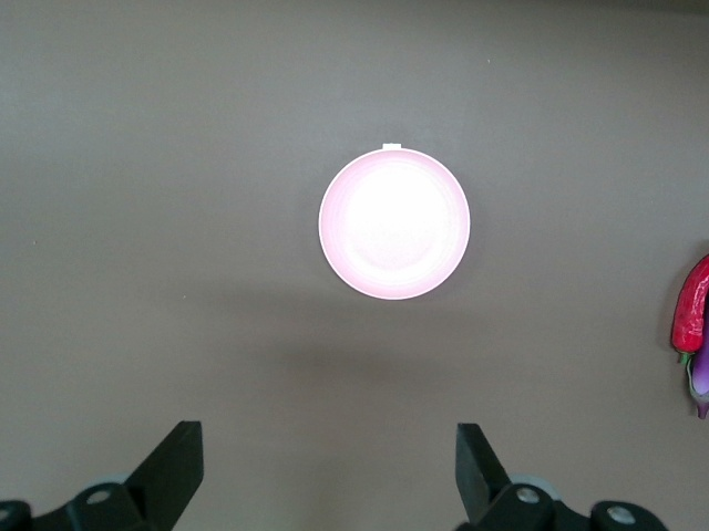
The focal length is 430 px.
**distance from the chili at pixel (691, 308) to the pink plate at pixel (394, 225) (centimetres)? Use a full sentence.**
As the crow flies, the chili at pixel (691, 308) to the pink plate at pixel (394, 225) is 41.5 centimetres.

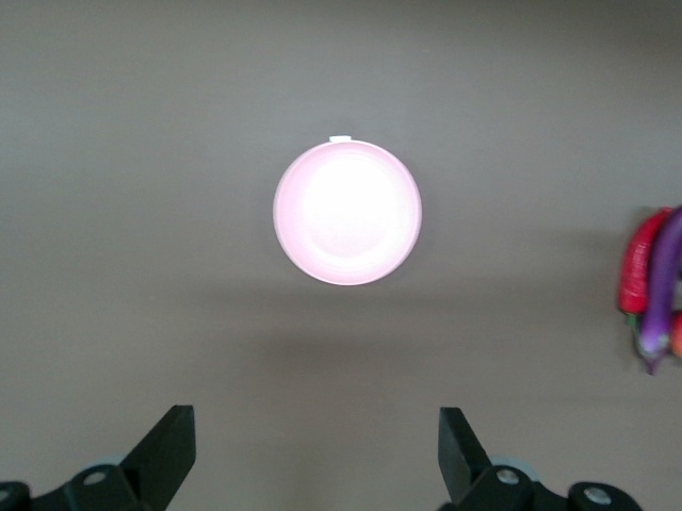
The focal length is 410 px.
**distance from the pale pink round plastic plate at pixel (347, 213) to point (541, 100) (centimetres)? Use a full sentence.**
As the crow flies, the pale pink round plastic plate at pixel (347, 213) to point (541, 100) is 30.8 centimetres.

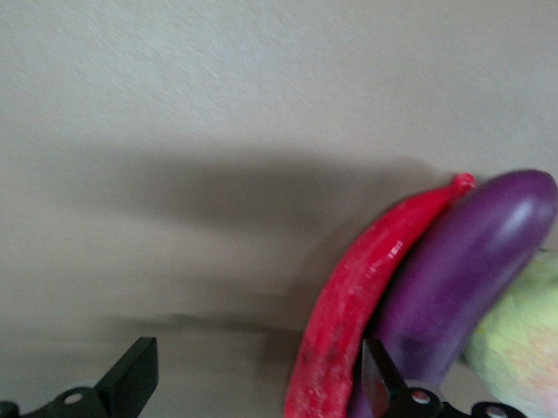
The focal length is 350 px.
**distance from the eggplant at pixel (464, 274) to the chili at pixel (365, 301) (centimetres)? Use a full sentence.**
As the crow flies, the eggplant at pixel (464, 274) to the chili at pixel (365, 301) is 4.2 centimetres.

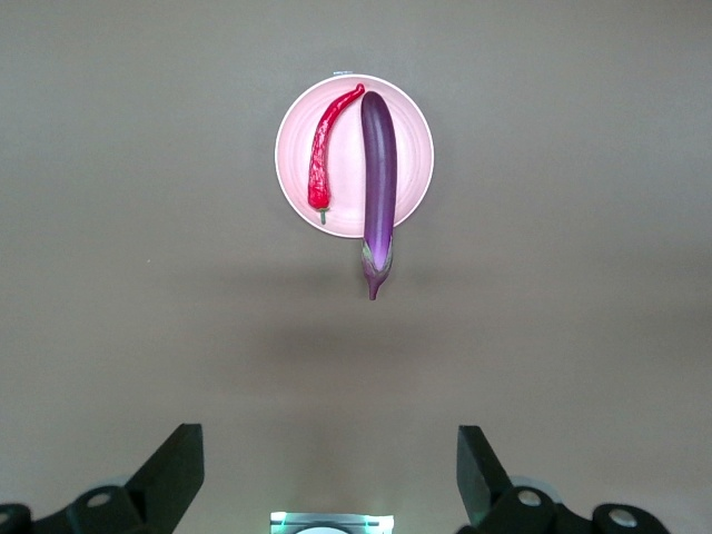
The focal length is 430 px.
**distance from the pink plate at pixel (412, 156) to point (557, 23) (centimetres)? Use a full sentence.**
As the crow flies, the pink plate at pixel (412, 156) to point (557, 23) is 23.6 centimetres.

